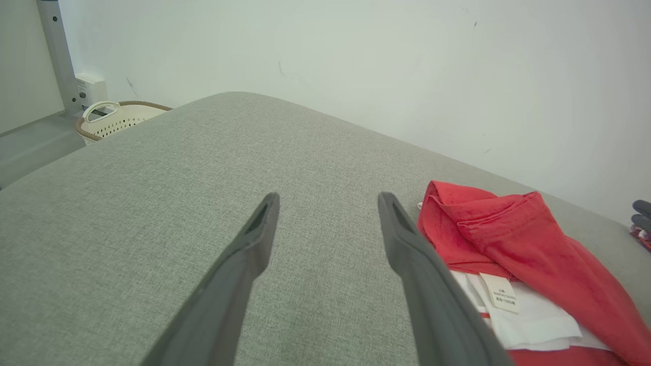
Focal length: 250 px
Prompt: What's the distance from my viewpoint to point (514, 228)? Use millimetres.
Response: 208 mm

Prompt: Tell me the distance between the camera and point (334, 130). Use millimetres.
Response: 395 mm

Prompt: Farther one, point (92, 285) or point (222, 310)?
Response: point (92, 285)

Prompt: farther from camera: point (595, 102) than point (120, 174)? Write 1 for yes and 0 for no.
Response: 1

Prompt: In this picture, how far from the camera is point (95, 99)? Use millimetres.
Response: 703 mm

